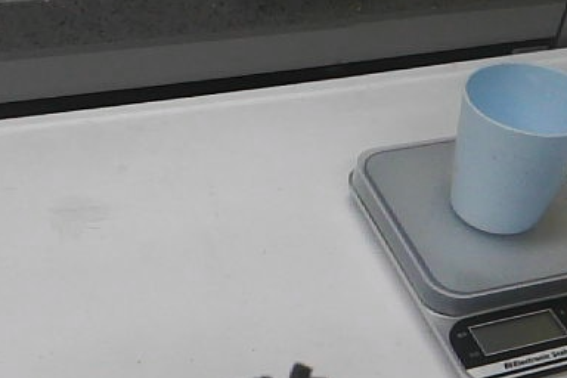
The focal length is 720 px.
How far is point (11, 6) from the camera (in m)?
0.513
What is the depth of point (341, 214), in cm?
51.4
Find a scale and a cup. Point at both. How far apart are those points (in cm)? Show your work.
Scale: pixel (551, 303), depth ≈ 43.1 cm
Cup: pixel (529, 115), depth ≈ 44.2 cm
Gap in the image plane ≈ 11.4 cm
Depth gap = 44.2 - 43.1 = 1.1 cm
Distance = √(gap in the image plane² + depth gap²) = √(11.4² + 1.1²) = 11.5 cm
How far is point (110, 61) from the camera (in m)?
0.579
